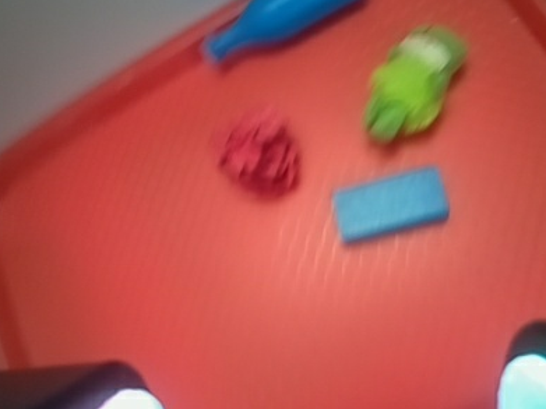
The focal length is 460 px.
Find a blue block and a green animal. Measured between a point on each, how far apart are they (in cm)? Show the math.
Blue block: at (408, 200), depth ≈ 25.8 cm
Green animal: at (411, 81), depth ≈ 25.3 cm
Offset across the image ≈ 6.5 cm
Depth offset = 25.8 − 25.3 = 0.5 cm
Distance = √(offset across the image² + depth offset²) = √(6.5² + 0.5²) = 6.5 cm
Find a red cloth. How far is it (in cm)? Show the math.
Location: (259, 158)
Opposite edges: (248, 188), (283, 119)
Apparent size = √((283 − 248)² + (188 − 119)²) = 77 px
Physical size ≈ 4.5 cm
Depth = focal length × physical size ÷ apparent size = 460 × 4.5 ÷ 77 = 26.9 cm
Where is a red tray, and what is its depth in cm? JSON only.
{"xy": [321, 373], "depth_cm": 26.1}
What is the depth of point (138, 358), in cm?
27.9
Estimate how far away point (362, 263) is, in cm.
26.9
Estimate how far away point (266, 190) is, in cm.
28.2
